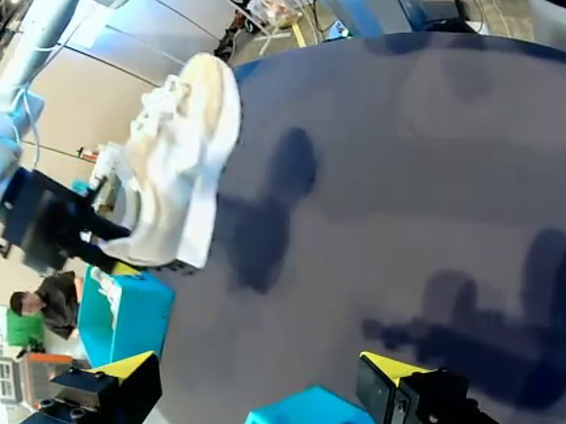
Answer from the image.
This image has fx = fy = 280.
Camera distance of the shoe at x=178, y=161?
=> About 27.6 centimeters
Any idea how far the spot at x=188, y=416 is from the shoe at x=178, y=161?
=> About 55.9 centimeters
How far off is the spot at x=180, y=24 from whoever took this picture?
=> About 201.6 centimeters
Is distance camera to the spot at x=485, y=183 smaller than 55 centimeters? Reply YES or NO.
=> YES
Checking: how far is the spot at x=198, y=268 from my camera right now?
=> About 30.9 centimeters
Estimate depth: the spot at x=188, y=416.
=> About 47.1 centimeters
